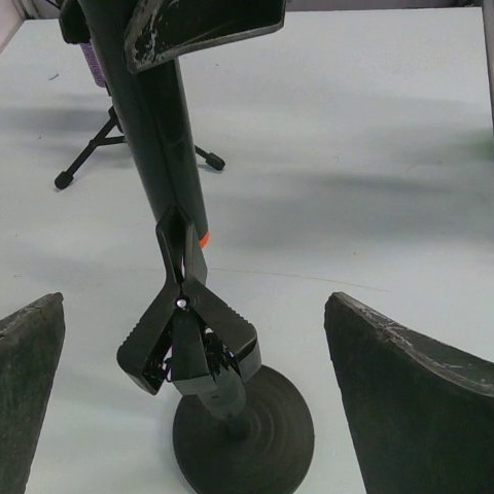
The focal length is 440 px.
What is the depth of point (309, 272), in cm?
41.4
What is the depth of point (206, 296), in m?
0.167
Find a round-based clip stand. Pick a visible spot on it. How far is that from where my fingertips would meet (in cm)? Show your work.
Where the fingertips would meet: at (193, 304), depth ≈ 14.9 cm
Round-based clip stand: at (245, 455), depth ≈ 32.8 cm
Ahead = object depth − fingertip depth = 32.8 − 14.9 = 17.9 cm
Right of the fingertips ≈ 3.6 cm
Down from the fingertips ≈ 13.5 cm
Total distance = √(ahead² + right² + down²) = √(17.9² + 3.6² + 13.5²) = 22.7 cm
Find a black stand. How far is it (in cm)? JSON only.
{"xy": [100, 141], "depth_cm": 51.2}
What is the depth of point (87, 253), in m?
0.472
